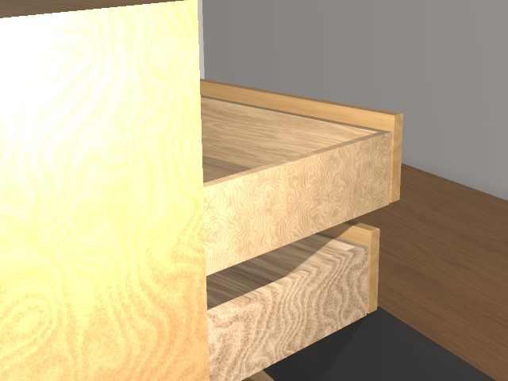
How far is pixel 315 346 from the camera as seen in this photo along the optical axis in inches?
32.85

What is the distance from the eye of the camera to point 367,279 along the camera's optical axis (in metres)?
0.734

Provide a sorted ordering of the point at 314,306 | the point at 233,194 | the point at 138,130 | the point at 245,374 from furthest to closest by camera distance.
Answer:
the point at 314,306 → the point at 245,374 → the point at 233,194 → the point at 138,130

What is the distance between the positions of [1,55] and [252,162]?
0.430 m

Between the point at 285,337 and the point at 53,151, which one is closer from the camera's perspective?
the point at 53,151

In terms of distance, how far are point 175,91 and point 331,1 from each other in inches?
162.83

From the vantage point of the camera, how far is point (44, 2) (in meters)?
0.499

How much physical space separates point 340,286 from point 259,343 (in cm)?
9.8

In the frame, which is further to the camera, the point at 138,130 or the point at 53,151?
the point at 138,130

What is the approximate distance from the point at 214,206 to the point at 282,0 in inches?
176.45

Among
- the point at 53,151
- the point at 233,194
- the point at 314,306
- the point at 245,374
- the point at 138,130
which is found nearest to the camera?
the point at 53,151

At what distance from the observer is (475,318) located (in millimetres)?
2576

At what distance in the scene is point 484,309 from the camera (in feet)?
8.653

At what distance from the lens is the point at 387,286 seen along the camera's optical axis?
281.1cm

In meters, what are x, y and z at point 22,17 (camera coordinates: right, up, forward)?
(-0.115, 0.086, 0.425)

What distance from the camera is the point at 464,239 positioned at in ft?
10.532

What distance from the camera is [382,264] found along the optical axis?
2.986 metres

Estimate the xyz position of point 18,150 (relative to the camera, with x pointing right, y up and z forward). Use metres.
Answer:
(-0.120, 0.021, 0.438)

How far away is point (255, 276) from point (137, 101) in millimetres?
365

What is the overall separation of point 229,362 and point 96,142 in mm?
228

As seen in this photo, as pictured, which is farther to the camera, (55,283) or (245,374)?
(245,374)

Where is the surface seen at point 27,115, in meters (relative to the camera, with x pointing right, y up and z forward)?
(-0.116, 0.038, 0.438)

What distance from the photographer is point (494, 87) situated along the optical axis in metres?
3.601
